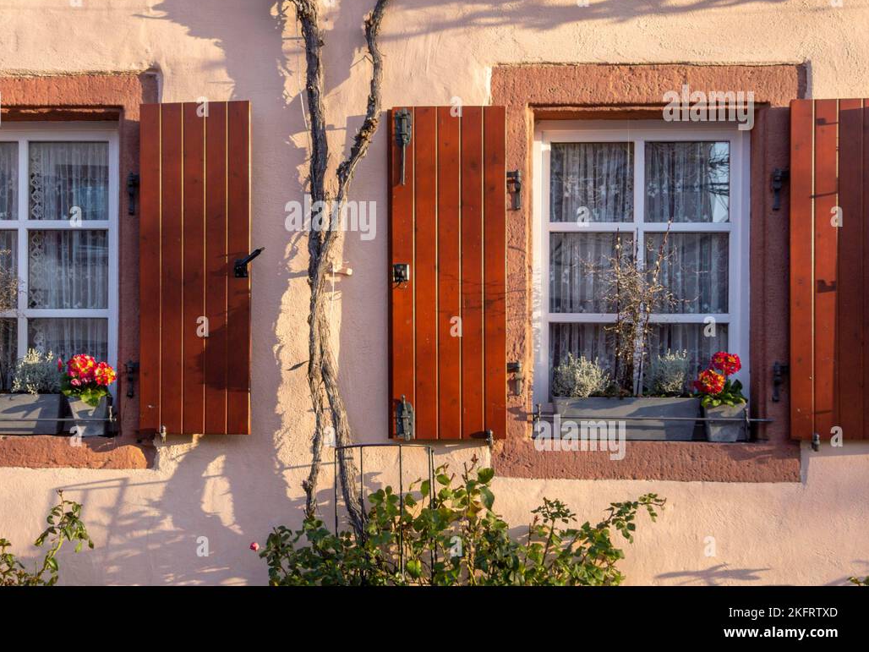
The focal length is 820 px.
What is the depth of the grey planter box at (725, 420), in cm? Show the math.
Endpoints: (703, 420), (746, 420)
Physical span ≈ 18.7 cm
Span in pixels = 746 - 703 = 43 px
Depth = focal length * physical span / span in pixels = 820 * 18.7 / 43 = 356.6 cm
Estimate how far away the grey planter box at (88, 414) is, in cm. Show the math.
Endpoints: (66, 419), (109, 419)
Physical span ≈ 19.5 cm
Span in pixels = 109 - 66 = 43 px
Depth = focal length * physical span / span in pixels = 820 * 19.5 / 43 = 371.9 cm
